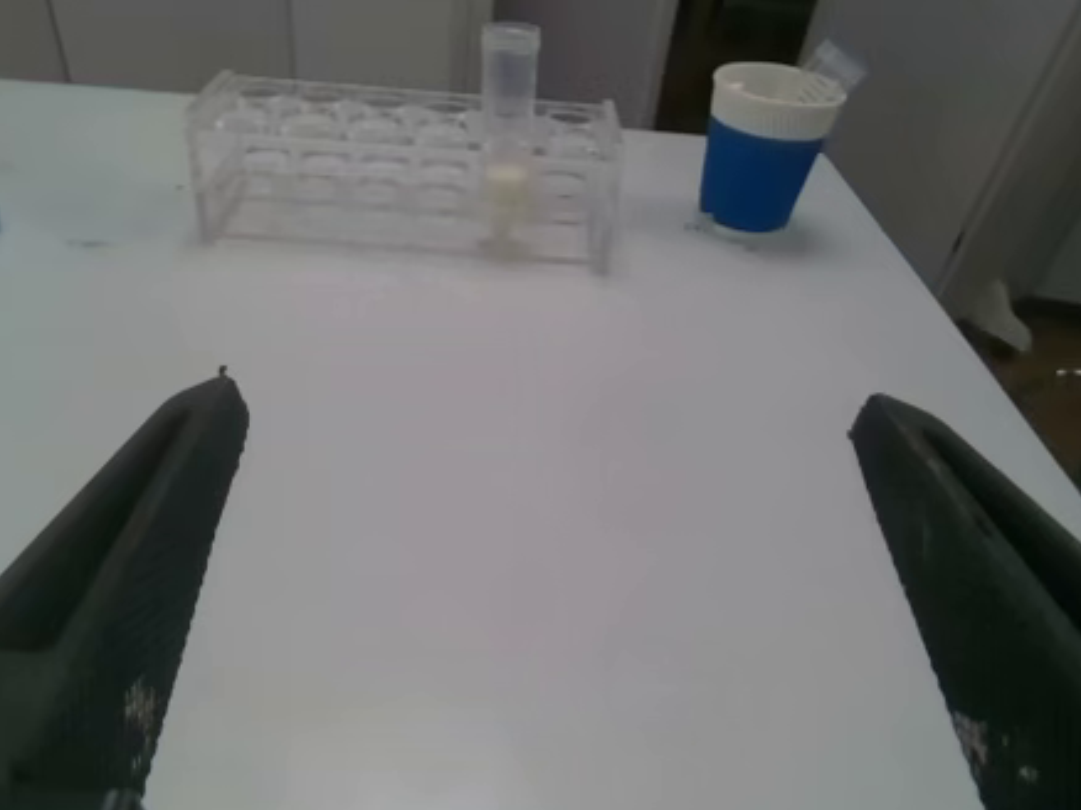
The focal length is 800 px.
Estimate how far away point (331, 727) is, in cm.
24.5
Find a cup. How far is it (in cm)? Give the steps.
Position in the image: (776, 102)
Edges: (761, 234), (782, 65)
Apparent span = sqrt((782 - 761)^2 + (234 - 65)^2) = 170 px
Actual span: about 10.2 cm
Distance from the camera = focal length * actual span / apparent span = 800 * 10.2 / 170 = 48.0 cm
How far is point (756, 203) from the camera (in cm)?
49.3
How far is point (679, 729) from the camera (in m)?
0.25
